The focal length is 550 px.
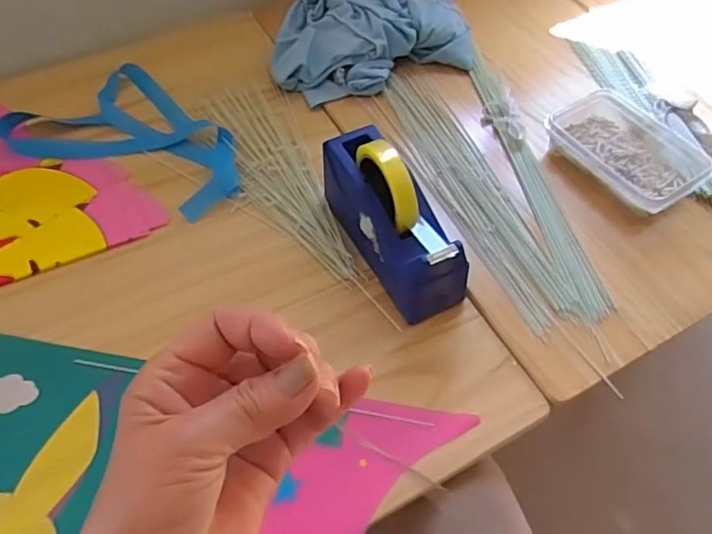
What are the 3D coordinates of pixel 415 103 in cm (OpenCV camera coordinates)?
(8.2, -22.6, 76.1)

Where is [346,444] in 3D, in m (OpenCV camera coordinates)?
(-0.008, 0.162, 0.506)

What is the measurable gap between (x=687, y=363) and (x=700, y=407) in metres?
0.079

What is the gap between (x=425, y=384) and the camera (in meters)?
0.533

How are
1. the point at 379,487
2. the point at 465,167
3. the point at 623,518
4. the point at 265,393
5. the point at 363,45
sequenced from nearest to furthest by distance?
the point at 265,393, the point at 379,487, the point at 465,167, the point at 363,45, the point at 623,518

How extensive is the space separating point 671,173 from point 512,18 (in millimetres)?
384

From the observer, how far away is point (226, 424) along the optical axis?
21.5cm

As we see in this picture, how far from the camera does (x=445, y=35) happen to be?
0.784 meters

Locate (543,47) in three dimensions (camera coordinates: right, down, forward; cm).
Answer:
(28.4, -33.2, 82.7)

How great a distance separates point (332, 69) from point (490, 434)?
0.523m

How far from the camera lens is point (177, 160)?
0.709 m

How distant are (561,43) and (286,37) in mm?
415

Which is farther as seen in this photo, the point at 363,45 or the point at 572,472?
the point at 572,472

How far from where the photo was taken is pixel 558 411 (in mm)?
971

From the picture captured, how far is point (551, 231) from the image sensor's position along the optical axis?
0.626 m

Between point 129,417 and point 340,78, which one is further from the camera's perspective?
point 340,78

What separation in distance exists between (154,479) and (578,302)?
48.2 centimetres

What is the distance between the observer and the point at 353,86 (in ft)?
2.503

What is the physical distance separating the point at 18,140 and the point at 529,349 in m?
0.684

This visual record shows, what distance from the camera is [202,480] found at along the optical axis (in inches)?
8.06

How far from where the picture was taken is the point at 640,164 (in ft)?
2.140

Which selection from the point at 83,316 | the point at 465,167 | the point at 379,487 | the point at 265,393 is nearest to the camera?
the point at 265,393

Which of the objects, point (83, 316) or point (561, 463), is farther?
point (561, 463)
